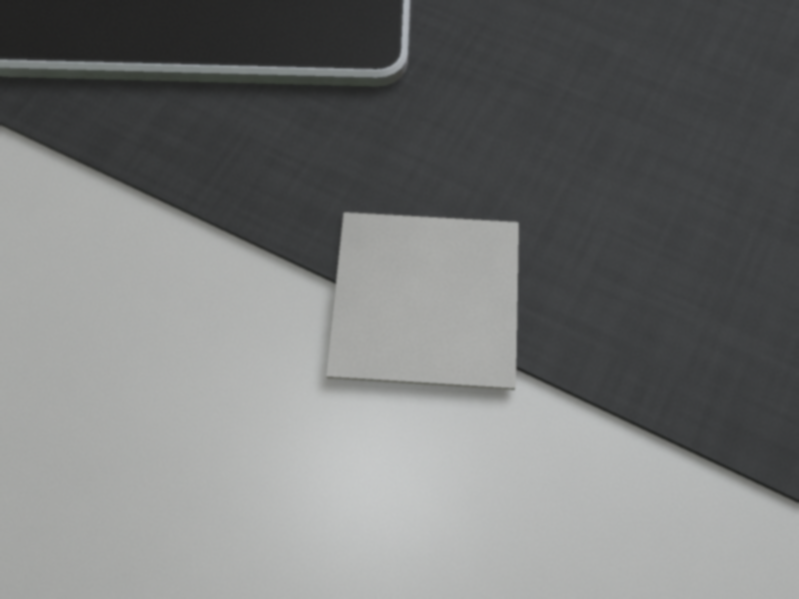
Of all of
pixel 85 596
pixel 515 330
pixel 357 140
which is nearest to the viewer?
pixel 85 596

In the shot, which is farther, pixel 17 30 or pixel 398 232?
pixel 17 30

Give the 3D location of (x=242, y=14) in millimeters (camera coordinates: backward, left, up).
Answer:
(-336, 56, 101)

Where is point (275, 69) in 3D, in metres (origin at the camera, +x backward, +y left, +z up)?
(-0.326, 0.043, 0.079)

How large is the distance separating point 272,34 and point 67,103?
75 millimetres

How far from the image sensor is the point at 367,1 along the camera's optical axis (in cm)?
33.8

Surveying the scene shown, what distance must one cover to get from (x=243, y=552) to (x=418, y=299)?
9.1cm

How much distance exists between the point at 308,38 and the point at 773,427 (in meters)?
0.199

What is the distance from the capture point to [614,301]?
0.975 feet

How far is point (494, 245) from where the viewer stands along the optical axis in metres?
0.303

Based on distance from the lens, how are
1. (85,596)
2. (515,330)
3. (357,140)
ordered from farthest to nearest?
(357,140), (515,330), (85,596)

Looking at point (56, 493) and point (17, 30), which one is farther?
point (17, 30)

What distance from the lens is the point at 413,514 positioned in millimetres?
272

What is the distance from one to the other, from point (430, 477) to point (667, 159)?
0.443 ft

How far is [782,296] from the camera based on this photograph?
0.977ft

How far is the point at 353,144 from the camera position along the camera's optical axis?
0.322 m

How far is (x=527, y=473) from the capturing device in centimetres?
27.7

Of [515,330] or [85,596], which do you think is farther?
[515,330]

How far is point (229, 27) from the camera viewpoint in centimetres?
33.3

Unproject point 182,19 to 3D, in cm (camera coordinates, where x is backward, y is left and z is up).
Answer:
(-33.5, 7.7, 9.9)

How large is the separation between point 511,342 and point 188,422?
0.100 meters

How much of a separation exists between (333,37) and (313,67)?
1.4 cm

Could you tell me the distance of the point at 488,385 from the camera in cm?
28.3
